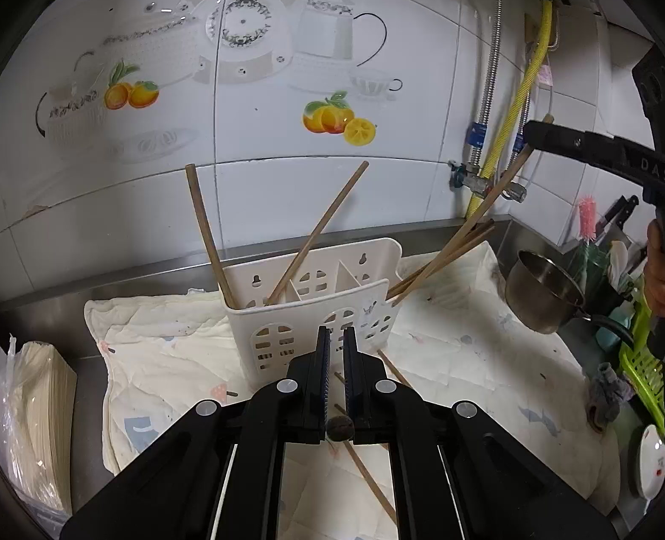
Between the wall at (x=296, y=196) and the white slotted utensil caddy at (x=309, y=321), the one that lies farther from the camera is the wall.
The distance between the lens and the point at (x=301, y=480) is 20 cm.
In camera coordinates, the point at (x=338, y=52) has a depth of 22 cm.
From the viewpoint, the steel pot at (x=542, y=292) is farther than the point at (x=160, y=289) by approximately 8 cm.
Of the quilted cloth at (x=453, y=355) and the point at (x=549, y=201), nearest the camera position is the quilted cloth at (x=453, y=355).
